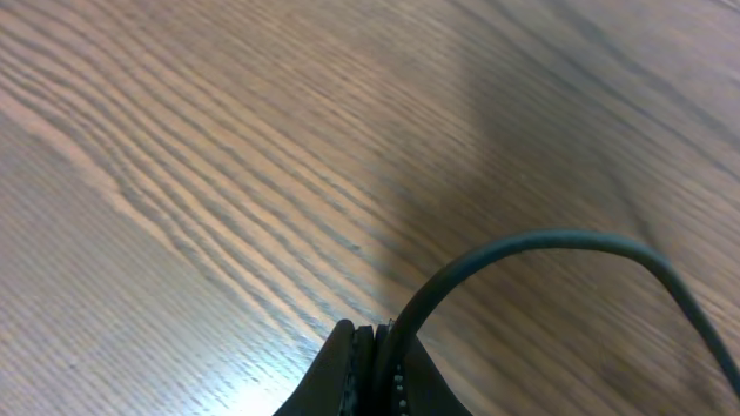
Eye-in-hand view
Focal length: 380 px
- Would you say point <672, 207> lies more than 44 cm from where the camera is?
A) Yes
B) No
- B)
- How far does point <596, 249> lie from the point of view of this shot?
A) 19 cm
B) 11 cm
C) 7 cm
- A)
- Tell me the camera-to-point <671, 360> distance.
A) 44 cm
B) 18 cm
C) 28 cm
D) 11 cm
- B)
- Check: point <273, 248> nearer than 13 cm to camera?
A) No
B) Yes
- A)
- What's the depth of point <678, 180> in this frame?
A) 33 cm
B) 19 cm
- B)
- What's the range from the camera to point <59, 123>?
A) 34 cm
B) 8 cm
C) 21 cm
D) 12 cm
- C)
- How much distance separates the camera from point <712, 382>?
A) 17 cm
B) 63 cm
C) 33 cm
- A)
